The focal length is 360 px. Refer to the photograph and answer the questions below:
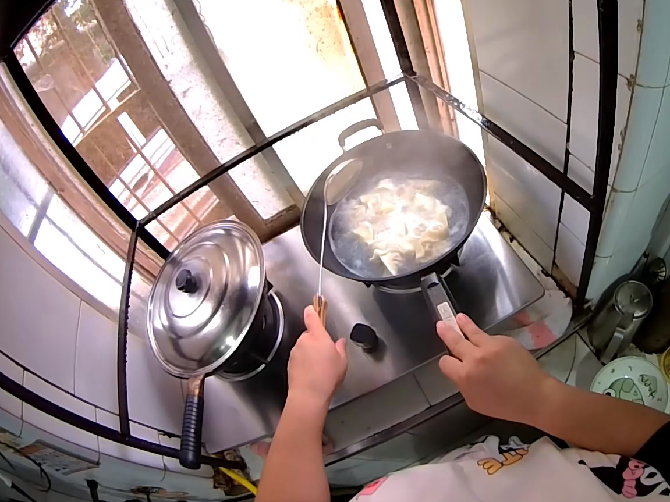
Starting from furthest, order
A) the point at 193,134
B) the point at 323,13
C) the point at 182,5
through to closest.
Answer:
1. the point at 193,134
2. the point at 323,13
3. the point at 182,5

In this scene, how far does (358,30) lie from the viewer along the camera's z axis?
656 mm

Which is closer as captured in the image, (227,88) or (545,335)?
(545,335)

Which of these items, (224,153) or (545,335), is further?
(224,153)

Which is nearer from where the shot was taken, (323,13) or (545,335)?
(545,335)

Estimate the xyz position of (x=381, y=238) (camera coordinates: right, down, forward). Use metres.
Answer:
(0.081, -0.023, 0.630)

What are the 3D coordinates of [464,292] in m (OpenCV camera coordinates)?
(0.232, 0.079, 0.624)

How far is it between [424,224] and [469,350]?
0.990ft

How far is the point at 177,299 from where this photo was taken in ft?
2.16

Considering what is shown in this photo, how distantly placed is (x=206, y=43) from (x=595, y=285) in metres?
0.84

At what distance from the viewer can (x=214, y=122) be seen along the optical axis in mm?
703

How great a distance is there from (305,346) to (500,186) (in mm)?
510

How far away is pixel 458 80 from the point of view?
0.76 metres

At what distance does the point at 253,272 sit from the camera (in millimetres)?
634

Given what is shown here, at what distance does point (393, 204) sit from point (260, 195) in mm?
375

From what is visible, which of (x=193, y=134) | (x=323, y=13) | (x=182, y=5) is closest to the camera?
(x=182, y=5)

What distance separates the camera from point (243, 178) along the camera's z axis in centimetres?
83.1

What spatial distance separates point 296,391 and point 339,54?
0.65 metres

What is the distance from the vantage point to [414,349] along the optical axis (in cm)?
69.7

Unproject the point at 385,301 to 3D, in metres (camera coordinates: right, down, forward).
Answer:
(0.099, 0.101, 0.714)

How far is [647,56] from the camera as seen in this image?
0.18m

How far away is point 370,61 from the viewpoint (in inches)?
28.06

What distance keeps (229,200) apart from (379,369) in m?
0.54
